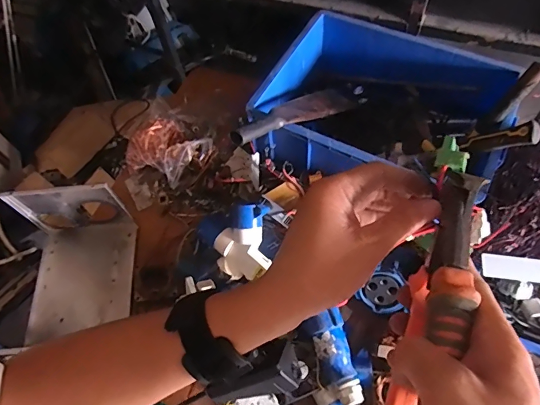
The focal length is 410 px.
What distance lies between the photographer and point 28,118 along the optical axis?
156.8cm

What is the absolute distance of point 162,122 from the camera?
0.960 m

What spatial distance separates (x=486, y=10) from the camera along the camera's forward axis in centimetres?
86.2

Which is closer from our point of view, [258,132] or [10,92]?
[258,132]

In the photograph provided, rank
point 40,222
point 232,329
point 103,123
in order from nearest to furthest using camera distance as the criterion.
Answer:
point 232,329, point 40,222, point 103,123

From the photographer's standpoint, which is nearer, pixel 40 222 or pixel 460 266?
pixel 460 266

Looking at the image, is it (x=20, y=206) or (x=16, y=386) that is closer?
(x=16, y=386)

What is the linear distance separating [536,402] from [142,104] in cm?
145.6

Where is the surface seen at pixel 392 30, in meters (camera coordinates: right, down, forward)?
(0.286, -0.402, 0.948)

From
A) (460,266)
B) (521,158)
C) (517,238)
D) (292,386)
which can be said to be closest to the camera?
(460,266)

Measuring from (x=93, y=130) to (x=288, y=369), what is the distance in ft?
4.366

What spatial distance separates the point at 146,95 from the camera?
1.564 m

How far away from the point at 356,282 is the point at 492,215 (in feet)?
1.879

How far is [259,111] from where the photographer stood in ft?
2.812

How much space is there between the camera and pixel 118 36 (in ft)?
5.221

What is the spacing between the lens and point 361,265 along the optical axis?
24.8 cm

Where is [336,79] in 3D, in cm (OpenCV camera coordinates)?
(17.0, -31.4, 103.4)

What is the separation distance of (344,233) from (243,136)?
493 mm

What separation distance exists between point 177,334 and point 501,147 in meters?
0.695

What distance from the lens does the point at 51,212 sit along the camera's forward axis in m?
0.842

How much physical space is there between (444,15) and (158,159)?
2.390 feet

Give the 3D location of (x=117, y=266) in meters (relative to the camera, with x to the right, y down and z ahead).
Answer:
(-0.333, 0.140, 0.886)

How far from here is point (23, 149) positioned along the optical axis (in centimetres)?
159.3
